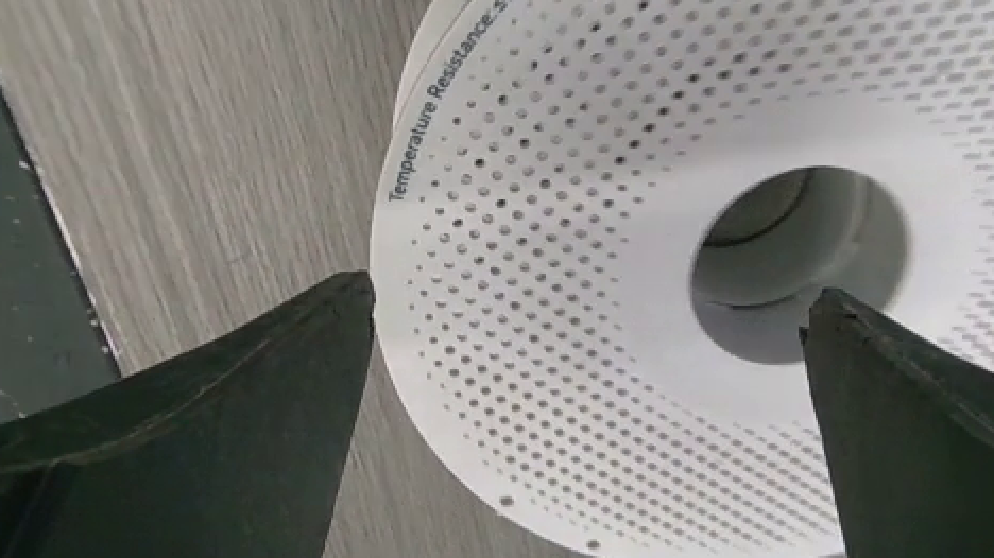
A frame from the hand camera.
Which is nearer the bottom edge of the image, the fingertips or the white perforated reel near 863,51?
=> The fingertips are closer to the bottom edge than the white perforated reel near 863,51.
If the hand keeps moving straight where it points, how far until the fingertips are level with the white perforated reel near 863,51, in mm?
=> Looks like 53 millimeters.
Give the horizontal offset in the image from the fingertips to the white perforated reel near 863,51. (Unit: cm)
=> 5.8 centimeters right, roughly.
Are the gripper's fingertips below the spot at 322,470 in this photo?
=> No.
